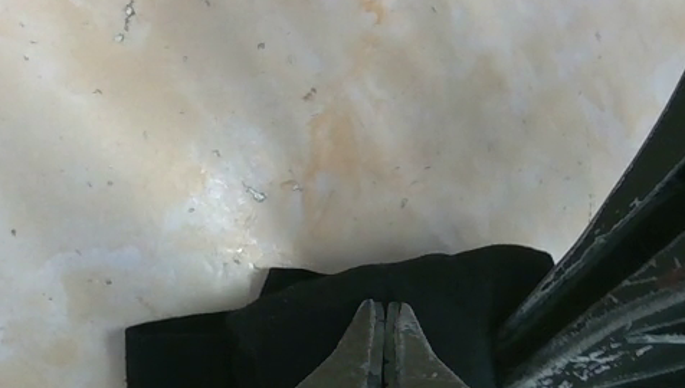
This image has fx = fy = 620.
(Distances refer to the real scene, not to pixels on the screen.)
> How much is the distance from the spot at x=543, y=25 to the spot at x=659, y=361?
About 13.6 cm.
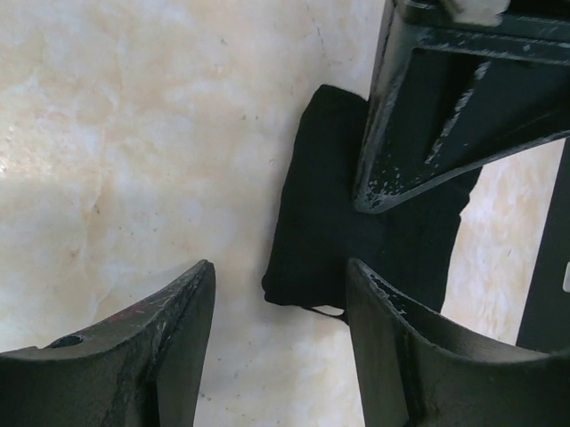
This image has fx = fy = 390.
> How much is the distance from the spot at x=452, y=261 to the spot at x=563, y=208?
About 16.0 cm.
